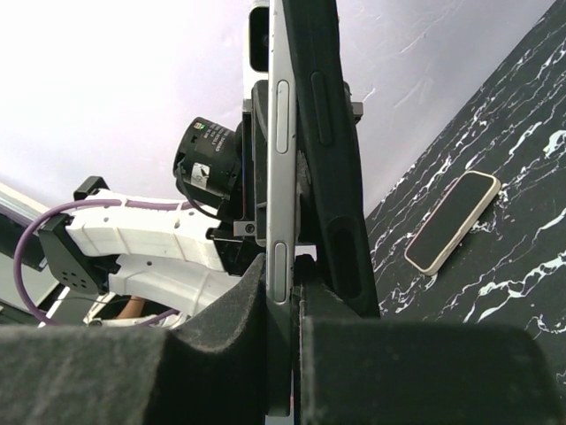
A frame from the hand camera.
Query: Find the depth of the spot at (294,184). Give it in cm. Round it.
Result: 10cm.
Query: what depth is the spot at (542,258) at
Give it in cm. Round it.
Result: 35cm.
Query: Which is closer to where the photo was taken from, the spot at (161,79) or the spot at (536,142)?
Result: The spot at (536,142).
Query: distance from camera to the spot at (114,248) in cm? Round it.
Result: 43cm.
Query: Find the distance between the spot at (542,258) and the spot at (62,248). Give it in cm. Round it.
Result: 49cm.
